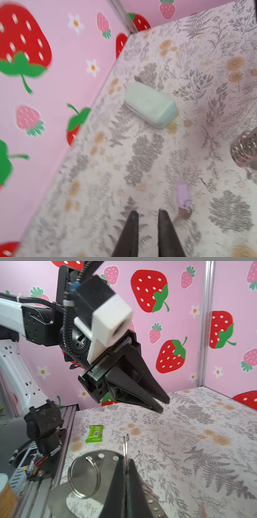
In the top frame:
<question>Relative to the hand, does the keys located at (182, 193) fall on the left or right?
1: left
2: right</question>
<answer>2</answer>
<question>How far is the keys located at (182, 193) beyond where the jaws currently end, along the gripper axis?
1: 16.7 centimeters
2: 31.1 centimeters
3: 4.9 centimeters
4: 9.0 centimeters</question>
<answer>1</answer>
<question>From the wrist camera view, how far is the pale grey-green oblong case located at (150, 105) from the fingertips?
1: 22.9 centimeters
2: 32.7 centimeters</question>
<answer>2</answer>
